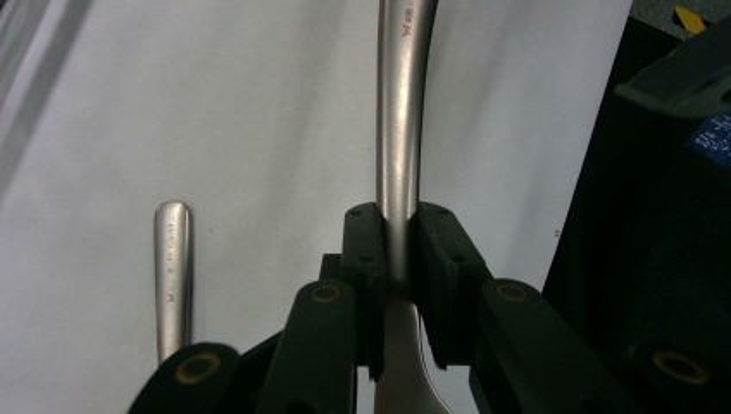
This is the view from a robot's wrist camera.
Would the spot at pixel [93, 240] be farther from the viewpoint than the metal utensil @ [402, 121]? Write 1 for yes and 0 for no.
1
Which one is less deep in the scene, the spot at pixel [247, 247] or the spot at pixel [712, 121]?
the spot at pixel [247, 247]
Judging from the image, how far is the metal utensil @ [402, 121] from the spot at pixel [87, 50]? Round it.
0.13 meters
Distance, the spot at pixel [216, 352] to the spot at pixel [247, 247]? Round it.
0.10 meters
